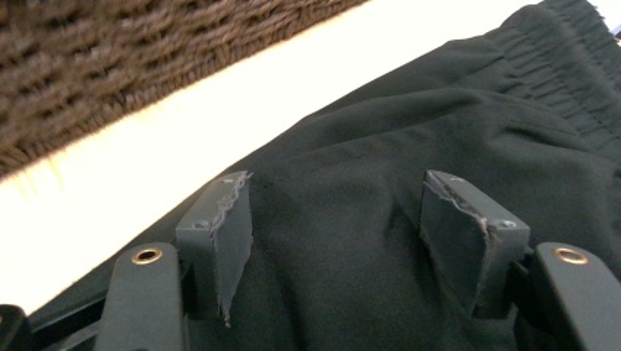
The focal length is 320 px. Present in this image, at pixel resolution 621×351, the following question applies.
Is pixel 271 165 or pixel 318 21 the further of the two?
pixel 318 21

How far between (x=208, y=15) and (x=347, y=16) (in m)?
0.09

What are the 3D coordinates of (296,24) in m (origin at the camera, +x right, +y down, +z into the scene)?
(-0.007, -0.083, 0.173)

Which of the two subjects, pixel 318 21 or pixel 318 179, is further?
pixel 318 21

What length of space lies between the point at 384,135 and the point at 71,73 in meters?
0.13

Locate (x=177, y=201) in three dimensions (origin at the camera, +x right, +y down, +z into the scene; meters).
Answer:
(-0.054, 0.011, 0.129)

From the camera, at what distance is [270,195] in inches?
4.33

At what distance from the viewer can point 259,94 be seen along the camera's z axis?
160 mm

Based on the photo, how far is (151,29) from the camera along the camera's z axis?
132 millimetres

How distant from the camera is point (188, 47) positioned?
14.7 cm

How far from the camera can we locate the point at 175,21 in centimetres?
13.5

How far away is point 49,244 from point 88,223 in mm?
15

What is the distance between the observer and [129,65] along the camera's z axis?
0.449 feet

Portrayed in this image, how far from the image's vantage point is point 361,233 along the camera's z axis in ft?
0.33

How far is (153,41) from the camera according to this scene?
0.14m

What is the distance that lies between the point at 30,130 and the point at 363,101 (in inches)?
5.54

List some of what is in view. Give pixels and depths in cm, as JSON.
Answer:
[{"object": "trousers", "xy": [410, 125], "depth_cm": 13.3}]
